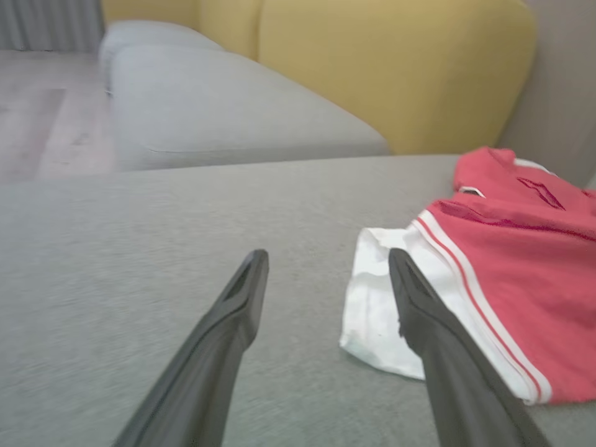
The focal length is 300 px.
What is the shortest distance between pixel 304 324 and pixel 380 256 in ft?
0.286

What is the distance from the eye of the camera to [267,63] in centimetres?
138.4

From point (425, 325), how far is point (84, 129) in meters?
1.682

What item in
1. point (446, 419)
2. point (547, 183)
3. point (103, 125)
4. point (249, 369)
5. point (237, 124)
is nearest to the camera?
point (446, 419)

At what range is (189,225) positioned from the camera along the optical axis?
0.265 metres

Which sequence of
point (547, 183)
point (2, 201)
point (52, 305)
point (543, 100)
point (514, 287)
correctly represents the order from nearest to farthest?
point (52, 305), point (514, 287), point (2, 201), point (547, 183), point (543, 100)

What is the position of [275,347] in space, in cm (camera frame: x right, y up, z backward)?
(-1.3, -7.3, -17.7)

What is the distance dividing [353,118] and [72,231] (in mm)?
669

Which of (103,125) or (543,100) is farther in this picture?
(103,125)

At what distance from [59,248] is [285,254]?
0.537ft

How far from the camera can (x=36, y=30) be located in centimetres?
268.0

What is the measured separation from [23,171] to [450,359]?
4.500 ft

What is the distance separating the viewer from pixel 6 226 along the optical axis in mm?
249

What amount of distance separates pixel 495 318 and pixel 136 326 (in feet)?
0.769

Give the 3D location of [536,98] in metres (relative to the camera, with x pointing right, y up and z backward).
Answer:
(0.611, 0.324, -0.718)

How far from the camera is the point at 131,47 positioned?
46.74 inches

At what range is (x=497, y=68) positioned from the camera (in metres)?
0.638

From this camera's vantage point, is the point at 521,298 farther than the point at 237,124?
No

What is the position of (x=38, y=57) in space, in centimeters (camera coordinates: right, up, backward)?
(-199.5, 128.2, -247.4)

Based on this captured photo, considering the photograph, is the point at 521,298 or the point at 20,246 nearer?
the point at 521,298

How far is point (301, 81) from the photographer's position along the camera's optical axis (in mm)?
1136

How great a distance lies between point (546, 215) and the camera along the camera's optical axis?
0.214 meters

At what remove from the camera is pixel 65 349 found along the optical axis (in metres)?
0.166
